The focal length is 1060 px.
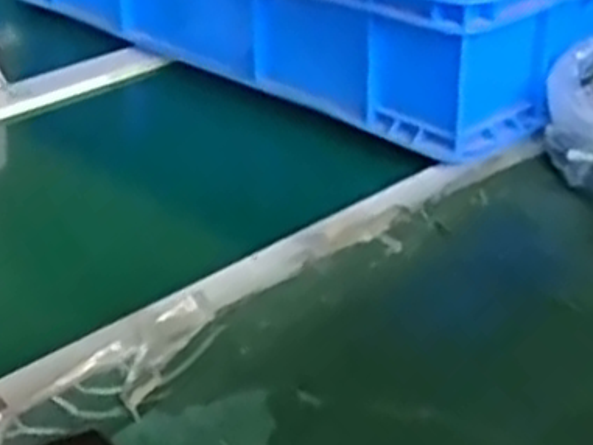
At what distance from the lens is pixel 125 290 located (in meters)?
1.120

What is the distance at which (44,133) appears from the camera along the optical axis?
1.046 metres

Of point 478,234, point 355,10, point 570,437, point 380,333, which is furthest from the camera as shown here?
point 355,10

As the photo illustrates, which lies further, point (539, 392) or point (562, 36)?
point (562, 36)

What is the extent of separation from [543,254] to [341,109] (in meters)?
0.200

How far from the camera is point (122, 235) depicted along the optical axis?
108.6cm

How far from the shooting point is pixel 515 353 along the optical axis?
55.5cm

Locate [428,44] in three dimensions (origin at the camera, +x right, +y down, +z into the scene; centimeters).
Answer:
(8.6, -11.6, 69.6)

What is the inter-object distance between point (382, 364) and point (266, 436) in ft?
0.252

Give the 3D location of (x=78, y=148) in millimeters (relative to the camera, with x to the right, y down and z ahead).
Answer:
(-217, -73, 1043)

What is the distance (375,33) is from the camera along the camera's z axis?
2.361 feet

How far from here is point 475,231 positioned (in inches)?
25.60

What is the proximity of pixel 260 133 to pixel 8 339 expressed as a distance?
0.461m

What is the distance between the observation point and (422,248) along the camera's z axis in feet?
2.071

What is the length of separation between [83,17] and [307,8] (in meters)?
0.299

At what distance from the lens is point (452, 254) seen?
632mm

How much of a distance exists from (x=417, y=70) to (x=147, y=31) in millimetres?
304

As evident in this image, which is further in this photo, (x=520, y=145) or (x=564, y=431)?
(x=520, y=145)

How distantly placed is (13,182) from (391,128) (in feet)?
1.655

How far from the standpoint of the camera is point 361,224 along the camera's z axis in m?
0.624

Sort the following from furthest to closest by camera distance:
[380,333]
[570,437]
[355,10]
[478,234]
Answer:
[355,10] → [478,234] → [380,333] → [570,437]

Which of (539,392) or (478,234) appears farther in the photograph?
(478,234)

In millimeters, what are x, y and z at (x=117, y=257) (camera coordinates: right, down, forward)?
(-187, 37, 1102)
